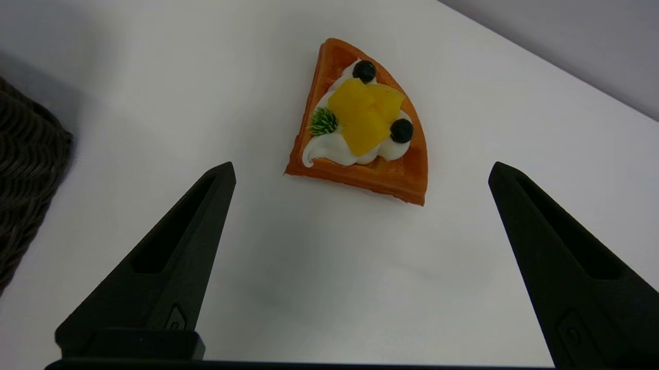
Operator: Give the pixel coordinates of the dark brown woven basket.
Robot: (x=25, y=170)
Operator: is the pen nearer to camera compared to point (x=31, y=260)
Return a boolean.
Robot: not in this picture
